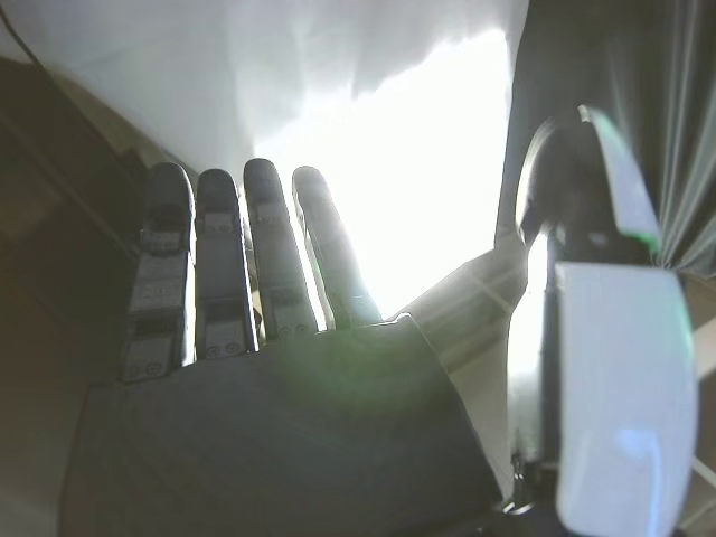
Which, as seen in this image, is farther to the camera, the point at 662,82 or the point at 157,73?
the point at 662,82

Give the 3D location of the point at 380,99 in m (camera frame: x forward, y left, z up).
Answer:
(0.616, -0.037, 0.330)

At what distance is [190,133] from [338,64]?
0.245 m

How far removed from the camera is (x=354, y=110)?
0.601 metres

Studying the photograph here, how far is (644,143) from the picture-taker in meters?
0.849

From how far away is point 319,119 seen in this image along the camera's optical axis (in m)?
0.579

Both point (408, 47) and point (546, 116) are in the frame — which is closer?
point (408, 47)

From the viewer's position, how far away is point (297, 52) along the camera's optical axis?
49.6 centimetres

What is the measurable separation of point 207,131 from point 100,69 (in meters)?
0.140

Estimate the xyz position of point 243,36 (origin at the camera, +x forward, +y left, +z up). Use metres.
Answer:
(0.449, 0.151, 0.327)

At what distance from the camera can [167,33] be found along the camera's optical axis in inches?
15.91

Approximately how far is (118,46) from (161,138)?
114 mm

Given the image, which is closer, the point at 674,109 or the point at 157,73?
the point at 157,73

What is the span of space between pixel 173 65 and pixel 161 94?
4.0 centimetres

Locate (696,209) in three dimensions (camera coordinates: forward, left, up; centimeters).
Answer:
(81.4, -81.1, 18.9)

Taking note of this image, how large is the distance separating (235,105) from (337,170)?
21.3 centimetres

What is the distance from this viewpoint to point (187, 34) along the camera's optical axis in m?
0.416

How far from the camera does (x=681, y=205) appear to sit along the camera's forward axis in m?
0.835

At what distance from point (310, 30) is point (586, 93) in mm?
773

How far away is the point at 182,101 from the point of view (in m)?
0.462

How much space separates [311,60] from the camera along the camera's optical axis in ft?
1.688
